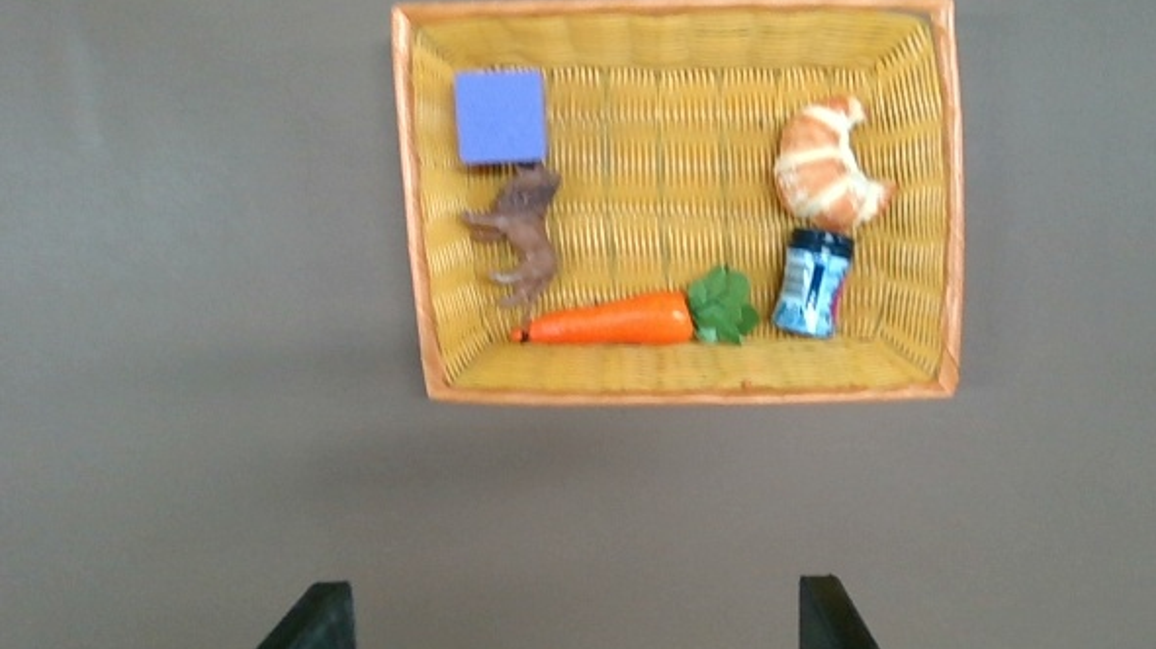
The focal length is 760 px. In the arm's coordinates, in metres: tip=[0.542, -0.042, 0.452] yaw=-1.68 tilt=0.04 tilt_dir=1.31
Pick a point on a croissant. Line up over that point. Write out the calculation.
Croissant: at (824, 188)
Spot straight below the gripper: (632, 331)
Offset right in the image ≈ 0.141 m
Offset up in the image ≈ 0.105 m
Image right, in the arm's axes = (cos(yaw), sin(yaw)) = (cos(-1.68), sin(-1.68)) = (-0.109, -0.994)
Image up, in the arm's axes = (-sin(yaw), cos(yaw)) = (0.994, -0.109)
Move = offset right × image right + offset up × image up = 0.141 × (-0.109, -0.994) + 0.105 × (0.994, -0.109) = (0.089, -0.152) m
Goal = tip + move = (0.542, -0.042) + (0.089, -0.152) = (0.631, -0.194) m
Distance to move = √(0.089² + (-0.152)²) = 0.176 m
Lined up to begin with (within 0.02 m)? 0.176 ≥ 0.02, so no
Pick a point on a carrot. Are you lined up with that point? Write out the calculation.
Carrot: at (646, 319)
Spot straight below the gripper: (632, 331)
Offset right in the image ≈ 0.011 m
Offset up in the image ≈ 0.009 m
Image right, in the arm's axes = (cos(yaw), sin(yaw)) = (cos(-1.68), sin(-1.68)) = (-0.109, -0.994)
Image up, in the arm's axes = (-sin(yaw), cos(yaw)) = (0.994, -0.109)
Move = offset right × image right + offset up × image up = 0.011 × (-0.109, -0.994) + 0.009 × (0.994, -0.109) = (0.008, -0.012) m
Goal = tip + move = (0.542, -0.042) + (0.008, -0.012) = (0.550, -0.054) m
Distance to move = √(0.008² + (-0.012)²) = 0.014 m
Lined up (within 0.02 m)? 0.014 < 0.02, so yes
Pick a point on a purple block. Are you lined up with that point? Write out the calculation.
Purple block: at (501, 129)
Spot straight below the gripper: (632, 331)
Offset right in the image ≈ -0.088 m
Offset up in the image ≈ 0.147 m
Image right, in the arm's axes = (cos(yaw), sin(yaw)) = (cos(-1.68), sin(-1.68)) = (-0.109, -0.994)
Image up, in the arm's axes = (-sin(yaw), cos(yaw)) = (0.994, -0.109)
Move = offset right × image right + offset up × image up = -0.088 × (-0.109, -0.994) + 0.147 × (0.994, -0.109) = (0.156, 0.071) m
Goal = tip + move = (0.542, -0.042) + (0.156, 0.071) = (0.698, 0.029) m
Distance to move = √(0.156² + 0.071²) = 0.171 m
Lined up (within 0.02 m)? 0.171 ≥ 0.02, so no
